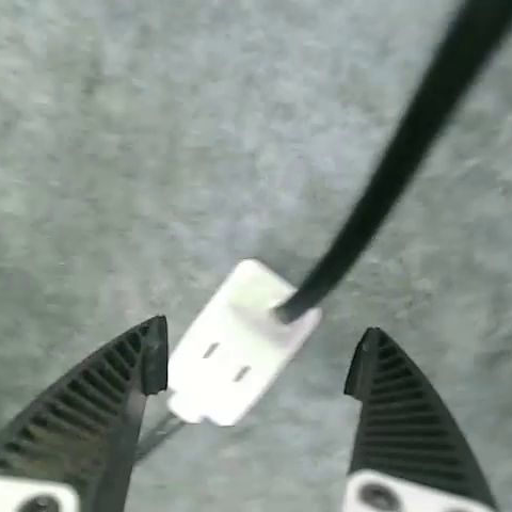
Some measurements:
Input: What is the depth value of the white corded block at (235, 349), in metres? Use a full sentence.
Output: From where the picture was taken, the white corded block at (235, 349) is about 0.168 m away.
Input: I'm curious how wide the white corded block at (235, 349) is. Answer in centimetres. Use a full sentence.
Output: To grasp the white corded block at (235, 349), the gripper must open about 3.5 cm.
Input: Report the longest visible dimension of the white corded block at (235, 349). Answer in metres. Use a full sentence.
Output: The span of the white corded block at (235, 349) along its longest direction is 0.062 m.
